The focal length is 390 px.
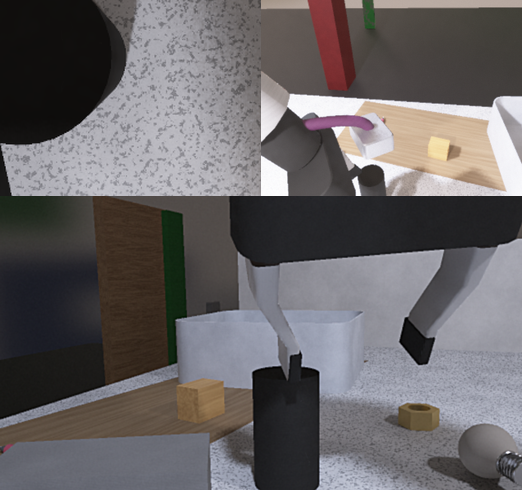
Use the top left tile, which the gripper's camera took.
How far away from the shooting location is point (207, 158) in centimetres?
18.0

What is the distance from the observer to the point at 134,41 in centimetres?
17.6

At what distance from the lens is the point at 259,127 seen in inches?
6.99

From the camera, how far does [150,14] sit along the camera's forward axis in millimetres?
175

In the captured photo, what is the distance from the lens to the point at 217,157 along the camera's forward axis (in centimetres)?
18.0

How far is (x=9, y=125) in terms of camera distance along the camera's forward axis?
0.103 m

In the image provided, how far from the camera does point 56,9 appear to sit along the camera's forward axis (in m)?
0.099

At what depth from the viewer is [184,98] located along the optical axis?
0.583ft

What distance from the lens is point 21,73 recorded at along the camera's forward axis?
0.332 feet
